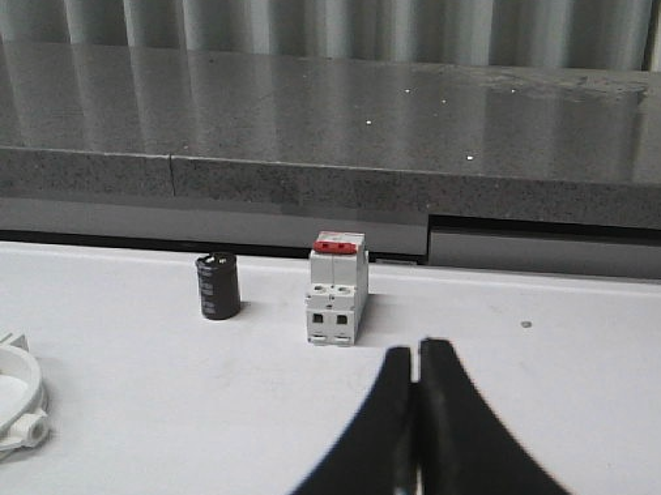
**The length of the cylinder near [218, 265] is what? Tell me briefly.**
From one end to the other, the cylinder near [218, 265] is roughly 5.3 cm.

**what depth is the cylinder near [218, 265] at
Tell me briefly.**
Seen from the camera, the cylinder near [218, 265] lies at a depth of 48.6 cm.

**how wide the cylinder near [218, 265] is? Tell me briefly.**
A gripper closing on the cylinder near [218, 265] needs an opening of about 2.9 cm.

